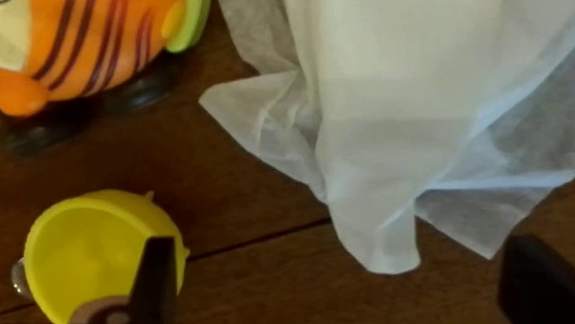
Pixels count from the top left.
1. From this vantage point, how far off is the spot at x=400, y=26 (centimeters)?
17.1 cm
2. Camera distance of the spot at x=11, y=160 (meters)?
0.247 m
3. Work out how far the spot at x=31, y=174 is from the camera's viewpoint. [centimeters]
24.7 cm
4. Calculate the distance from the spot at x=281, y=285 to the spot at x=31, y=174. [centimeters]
11.4 cm
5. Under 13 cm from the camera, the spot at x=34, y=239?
nope
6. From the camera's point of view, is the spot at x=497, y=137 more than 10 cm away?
yep
